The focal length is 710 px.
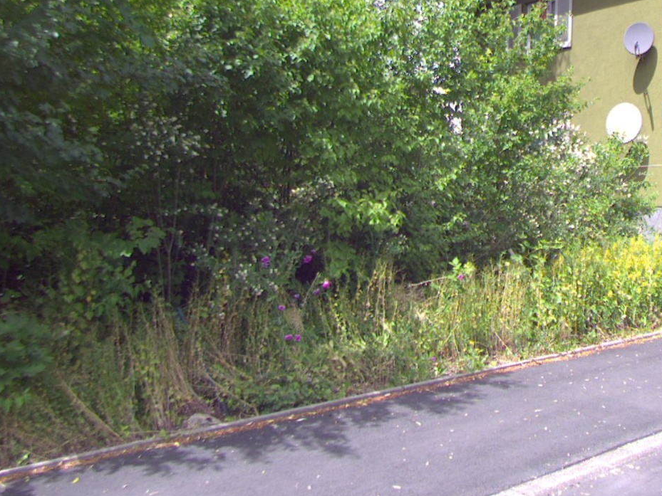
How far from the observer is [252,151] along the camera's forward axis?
636cm

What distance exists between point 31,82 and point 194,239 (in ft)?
7.97

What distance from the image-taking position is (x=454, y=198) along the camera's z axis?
845 cm

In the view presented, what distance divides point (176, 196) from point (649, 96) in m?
11.5

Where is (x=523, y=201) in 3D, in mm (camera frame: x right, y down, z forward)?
(2221, -507, 7953)

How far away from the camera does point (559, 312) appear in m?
7.15

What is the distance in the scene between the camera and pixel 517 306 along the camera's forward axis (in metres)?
6.80

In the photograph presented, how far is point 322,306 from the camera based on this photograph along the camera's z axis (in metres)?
6.42

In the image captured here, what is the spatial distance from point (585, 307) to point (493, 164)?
2721 mm

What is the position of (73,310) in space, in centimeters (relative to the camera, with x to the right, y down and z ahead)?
(-178, 41, 524)

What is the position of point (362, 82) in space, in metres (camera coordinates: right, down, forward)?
(0.29, -1.50, 6.61)

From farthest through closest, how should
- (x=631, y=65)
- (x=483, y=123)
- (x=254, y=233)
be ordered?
(x=631, y=65)
(x=483, y=123)
(x=254, y=233)

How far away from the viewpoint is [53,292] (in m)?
5.17

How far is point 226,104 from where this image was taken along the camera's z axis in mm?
6207

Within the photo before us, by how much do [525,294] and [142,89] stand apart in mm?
4257

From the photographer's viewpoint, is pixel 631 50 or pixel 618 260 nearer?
pixel 618 260

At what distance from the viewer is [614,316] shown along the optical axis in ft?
24.5

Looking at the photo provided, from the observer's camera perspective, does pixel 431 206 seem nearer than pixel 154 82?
No

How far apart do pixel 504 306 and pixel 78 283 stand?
13.4 ft

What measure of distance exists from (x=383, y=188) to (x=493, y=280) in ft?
5.47

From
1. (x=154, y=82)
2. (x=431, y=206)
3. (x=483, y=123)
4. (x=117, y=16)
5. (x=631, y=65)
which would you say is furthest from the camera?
(x=631, y=65)

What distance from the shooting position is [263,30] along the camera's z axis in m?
6.01

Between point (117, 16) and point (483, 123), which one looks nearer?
point (117, 16)
